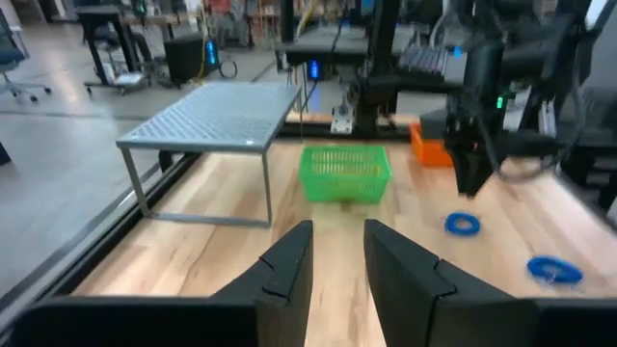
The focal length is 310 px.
Question: From this vantage point, how far off is pixel 128,93?
A. 559 centimetres
B. 395 centimetres
Answer: B.

Question: Is it pixel 174,79 or pixel 368,73 that's farther from the camera?
A. pixel 174,79
B. pixel 368,73
Answer: A.

Question: Along the viewing direction, how far away is pixel 49,241?
A. 172 centimetres
B. 299 centimetres
C. 57 centimetres
D. 99 centimetres
Answer: A.

Question: Can you see whether pixel 438,263 or pixel 520,56 is farther from the camera?
A. pixel 438,263
B. pixel 520,56
Answer: B.

